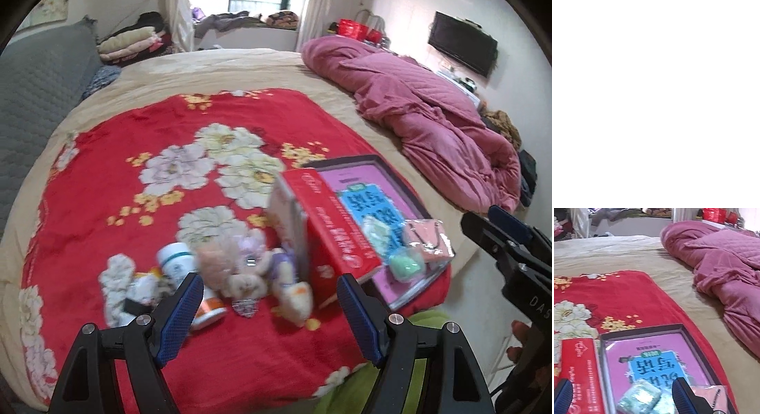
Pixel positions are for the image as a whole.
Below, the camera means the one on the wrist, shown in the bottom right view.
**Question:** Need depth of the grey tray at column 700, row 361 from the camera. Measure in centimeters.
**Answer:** 39.6 cm

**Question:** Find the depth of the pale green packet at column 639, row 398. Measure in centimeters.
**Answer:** 28.3 cm

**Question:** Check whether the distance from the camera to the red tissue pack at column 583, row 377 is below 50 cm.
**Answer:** yep

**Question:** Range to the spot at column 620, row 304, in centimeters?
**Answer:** 59.2 cm

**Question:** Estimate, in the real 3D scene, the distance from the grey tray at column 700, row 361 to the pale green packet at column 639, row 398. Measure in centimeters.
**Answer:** 18.0 cm

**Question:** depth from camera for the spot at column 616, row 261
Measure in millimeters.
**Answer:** 1000 mm

